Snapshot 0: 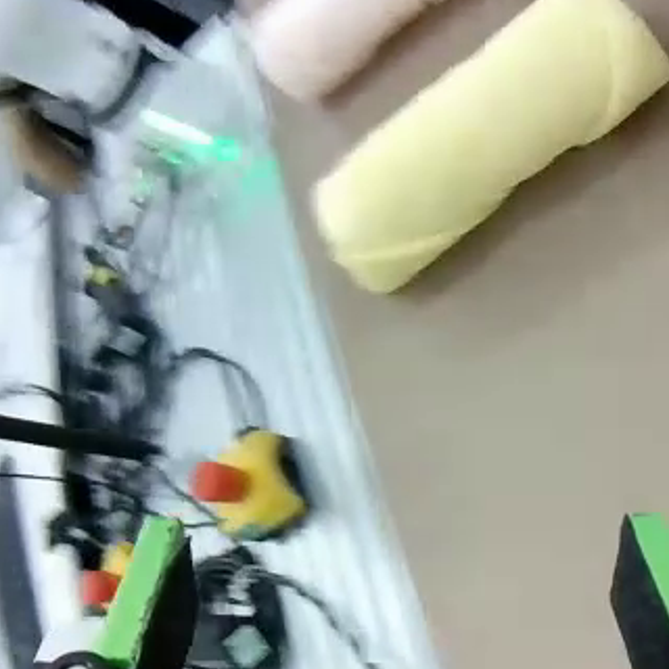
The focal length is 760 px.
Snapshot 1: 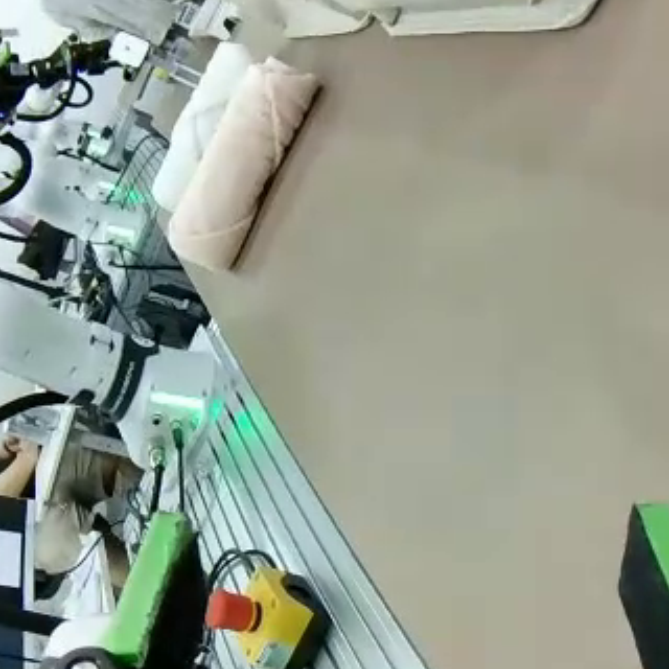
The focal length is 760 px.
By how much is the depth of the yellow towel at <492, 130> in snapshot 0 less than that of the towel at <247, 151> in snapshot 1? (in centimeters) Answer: 32.0 cm
